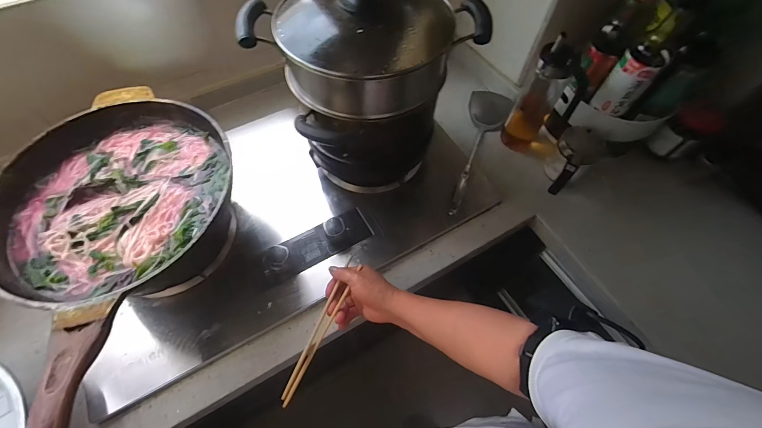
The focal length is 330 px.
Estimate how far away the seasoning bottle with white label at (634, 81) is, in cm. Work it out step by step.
Opposite edges: (665, 49), (609, 115)
Real span ≈ 14.4 cm
Span in the image = √((665 - 609)² + (115 - 49)²) = 87 px
Depth = focal length × real span / span in the image = 330 × 14.4 / 87 = 54.6 cm
